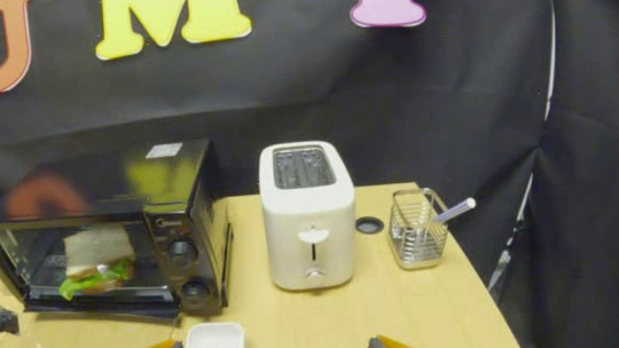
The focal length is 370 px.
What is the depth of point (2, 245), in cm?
44.1
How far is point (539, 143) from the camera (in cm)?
76.7
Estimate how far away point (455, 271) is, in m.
0.516
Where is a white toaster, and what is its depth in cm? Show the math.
Pixel: (308, 199)
Edge pixels: (264, 220), (354, 208)
Size in the image = √((354 - 264)² + (220 - 208)²) = 91 px
Physical size ≈ 11.7 cm
Distance from the camera = focal length · physical size / size in the image = 370 · 11.7 / 91 = 47.6 cm
